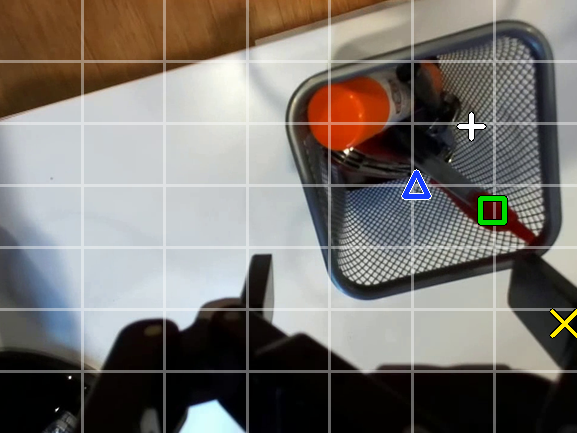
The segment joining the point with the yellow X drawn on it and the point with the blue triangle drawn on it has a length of 16.3 centimeters.
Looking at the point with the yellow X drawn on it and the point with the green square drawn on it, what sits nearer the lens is the point with the yellow X drawn on it.
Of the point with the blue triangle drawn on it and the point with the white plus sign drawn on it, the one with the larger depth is the point with the blue triangle drawn on it.
